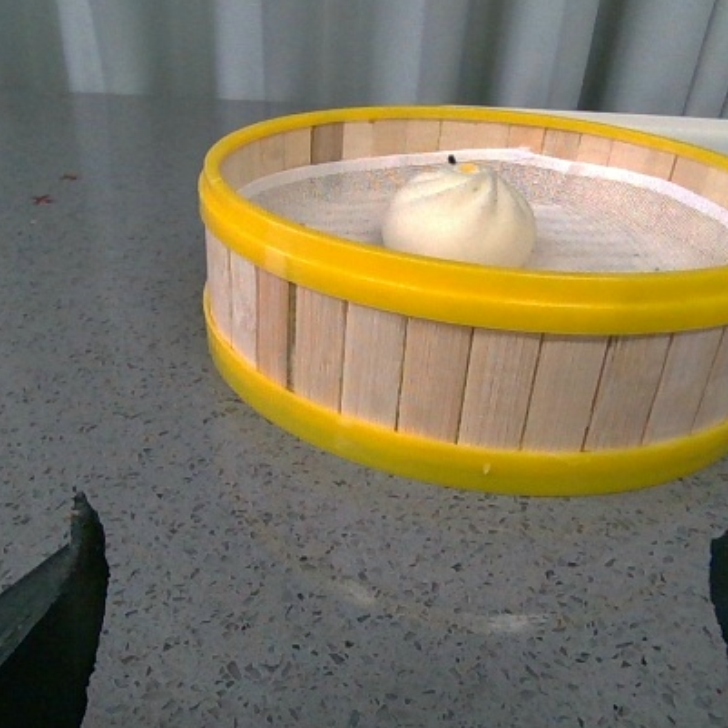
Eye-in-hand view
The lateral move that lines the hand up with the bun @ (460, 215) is 3.5 cm to the right.
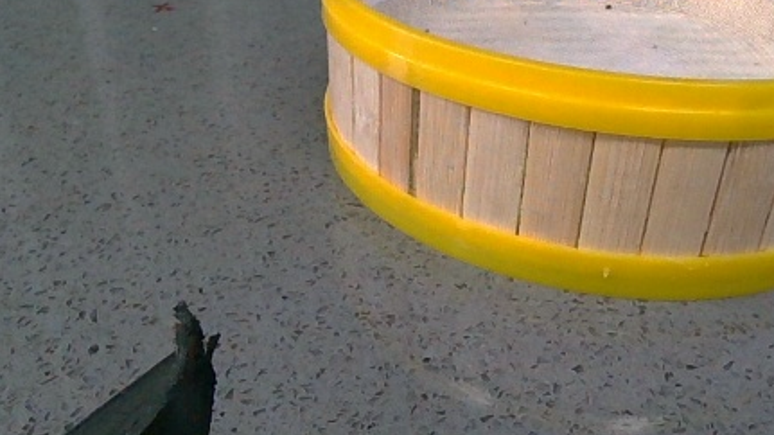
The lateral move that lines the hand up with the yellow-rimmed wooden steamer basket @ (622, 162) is 3.9 cm to the right.
